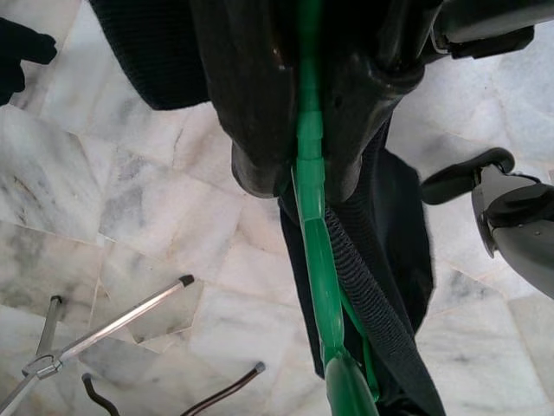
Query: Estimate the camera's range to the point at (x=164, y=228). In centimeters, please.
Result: 89.7 cm or so.
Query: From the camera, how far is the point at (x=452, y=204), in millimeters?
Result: I'd say 749 mm.
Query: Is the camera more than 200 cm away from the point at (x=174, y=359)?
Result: no
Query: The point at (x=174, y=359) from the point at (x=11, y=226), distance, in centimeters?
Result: Roughly 60.3 cm in a straight line.
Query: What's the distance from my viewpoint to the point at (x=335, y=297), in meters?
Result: 0.084 m or so.
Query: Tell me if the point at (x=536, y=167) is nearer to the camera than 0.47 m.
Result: no
